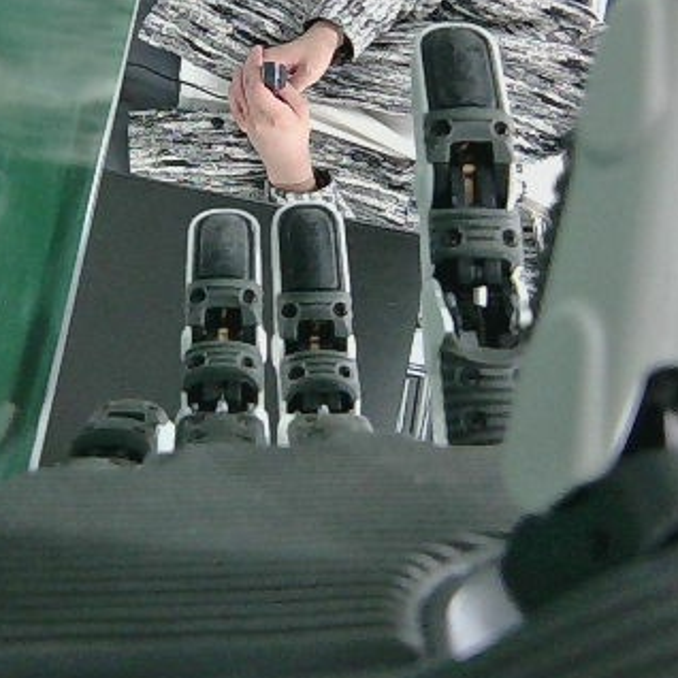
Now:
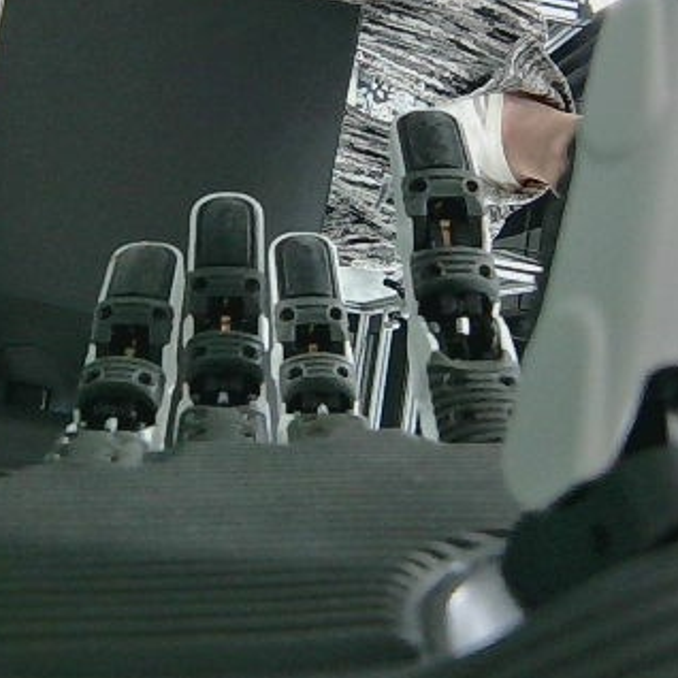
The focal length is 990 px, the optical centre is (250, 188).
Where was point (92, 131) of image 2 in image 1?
[146, 355]
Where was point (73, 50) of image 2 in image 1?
[127, 272]
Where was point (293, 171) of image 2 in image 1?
hidden
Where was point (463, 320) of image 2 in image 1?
moved
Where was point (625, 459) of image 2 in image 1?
on the gripper
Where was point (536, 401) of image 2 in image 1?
on the gripper
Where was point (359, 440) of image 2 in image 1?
on the gripper
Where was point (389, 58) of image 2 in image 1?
hidden
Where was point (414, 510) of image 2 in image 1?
on the gripper
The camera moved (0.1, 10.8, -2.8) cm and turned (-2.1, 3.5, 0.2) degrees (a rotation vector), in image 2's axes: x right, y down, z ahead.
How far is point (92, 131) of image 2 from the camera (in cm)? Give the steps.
Same point in image 1: (146, 355)
Lens distortion: small
With the camera's turn undone = (146, 355) rotated by (2.1, -3.5, -0.2) degrees = (86, 320)
Disparity in y = 320 - 131 = 189 px
Pixels from centre = 320 - 188 = 132 px
Depth = (focal length · move down - pixels from centre · move ahead) / disparity = (990 · 10.8 - 132 · (-2.8)) / 189 = (10692 - (-369.6)) / 189 = 11061.6 / 189 = 58.5 cm
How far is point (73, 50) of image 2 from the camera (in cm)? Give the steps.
Same point in image 1: (127, 272)
Lens distortion: small
With the camera's turn undone = (127, 272) rotated by (2.1, -3.5, -0.2) degrees = (66, 237)
Disparity in y = 237 - 50 = 187 px
Pixels from centre = 237 - 188 = 49 px
Depth = (focal length · move down - pixels from centre · move ahead) / disparity = (990 · 10.8 - 49 · (-2.8)) / 187 = (10692 - (-137.2)) / 187 = 10829.2 / 187 = 57.9 cm
